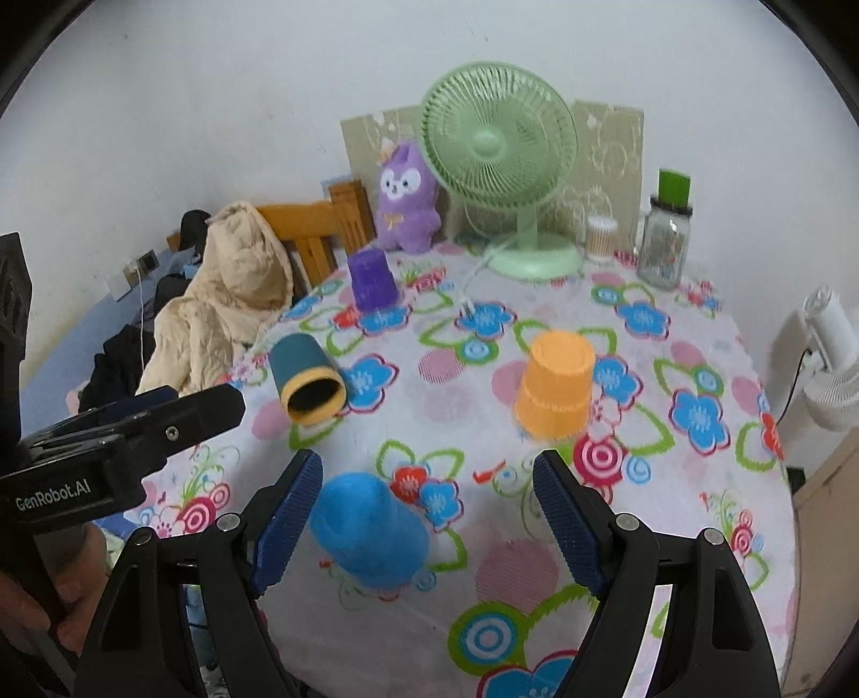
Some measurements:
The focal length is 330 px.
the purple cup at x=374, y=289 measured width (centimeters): 5.8
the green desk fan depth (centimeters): 31.6
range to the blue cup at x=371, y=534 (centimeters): 15.6
